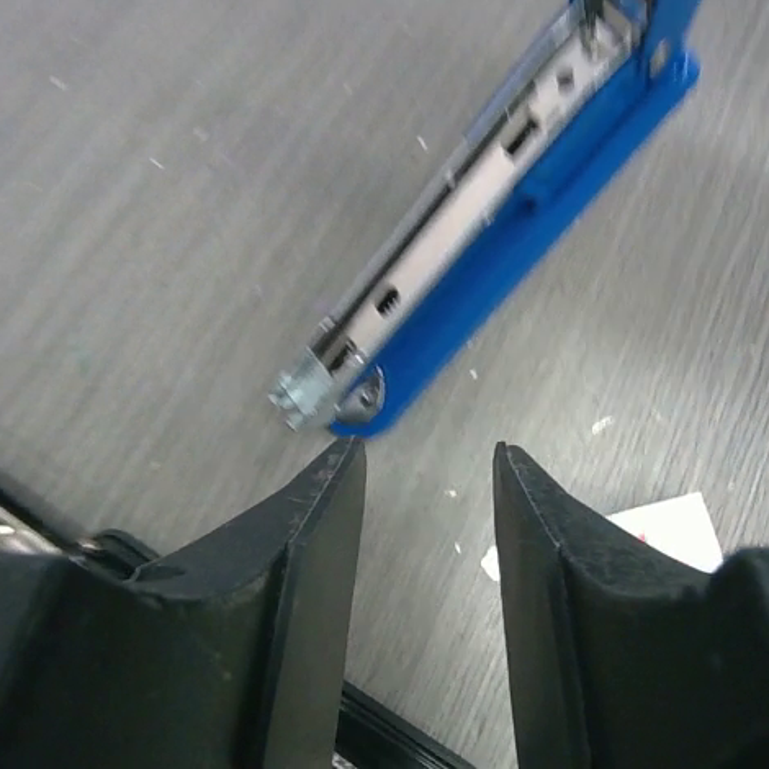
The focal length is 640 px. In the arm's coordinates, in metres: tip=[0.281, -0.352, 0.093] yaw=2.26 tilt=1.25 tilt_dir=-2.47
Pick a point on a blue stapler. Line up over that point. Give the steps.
Blue stapler: at (607, 69)
Going straight down, the gripper lands at: (415, 507)
Error right in the picture ≈ 0.037 m
Error up in the picture ≈ 0.076 m
Picture right, in the arm's axes = (cos(yaw), sin(yaw)) = (cos(2.26), sin(2.26)) = (-0.636, 0.772)
Picture up, in the arm's axes = (-sin(yaw), cos(yaw)) = (-0.772, -0.636)
Move = error right · picture right + error up · picture up = 0.037 · (-0.636, 0.772) + 0.076 · (-0.772, -0.636) = (-0.082, -0.020) m
Goal = tip + move = (0.281, -0.352) + (-0.082, -0.020) = (0.199, -0.372) m
Distance to move = √((-0.082)² + (-0.020)²) = 0.084 m
Lined up already (within 0.02 m)? 0.084 ≥ 0.02, so no
